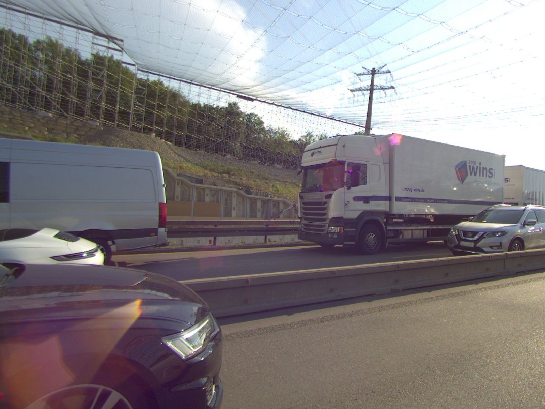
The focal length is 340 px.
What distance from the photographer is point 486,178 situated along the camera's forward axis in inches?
559

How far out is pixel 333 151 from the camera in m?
10.4

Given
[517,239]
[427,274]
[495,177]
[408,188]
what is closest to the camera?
[427,274]

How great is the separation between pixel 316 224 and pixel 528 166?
12.9 m

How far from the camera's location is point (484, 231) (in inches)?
372

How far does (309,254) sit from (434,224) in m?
5.79

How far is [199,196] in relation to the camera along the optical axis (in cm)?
5734

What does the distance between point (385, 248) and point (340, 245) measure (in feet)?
5.15

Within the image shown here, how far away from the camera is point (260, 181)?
73587mm

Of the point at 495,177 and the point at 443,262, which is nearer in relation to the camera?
the point at 443,262

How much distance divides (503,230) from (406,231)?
3078 millimetres

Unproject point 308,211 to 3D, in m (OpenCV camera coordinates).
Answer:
(1.23, 0.21, 11.20)

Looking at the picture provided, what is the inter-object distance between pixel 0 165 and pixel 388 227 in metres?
10.4

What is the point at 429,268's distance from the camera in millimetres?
6616

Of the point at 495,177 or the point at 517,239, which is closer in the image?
the point at 517,239

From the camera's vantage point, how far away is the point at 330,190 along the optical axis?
10238mm

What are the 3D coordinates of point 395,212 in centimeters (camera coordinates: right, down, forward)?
(430, 27, 1149)

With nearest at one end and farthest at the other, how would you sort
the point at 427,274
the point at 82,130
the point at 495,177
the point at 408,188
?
the point at 427,274
the point at 408,188
the point at 495,177
the point at 82,130

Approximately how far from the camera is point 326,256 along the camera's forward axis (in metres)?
9.73

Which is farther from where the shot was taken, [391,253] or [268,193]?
[268,193]

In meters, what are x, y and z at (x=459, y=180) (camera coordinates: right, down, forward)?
(7.59, -0.95, 13.23)

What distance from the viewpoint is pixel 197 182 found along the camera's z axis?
56.4 meters

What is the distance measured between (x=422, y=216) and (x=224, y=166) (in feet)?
220
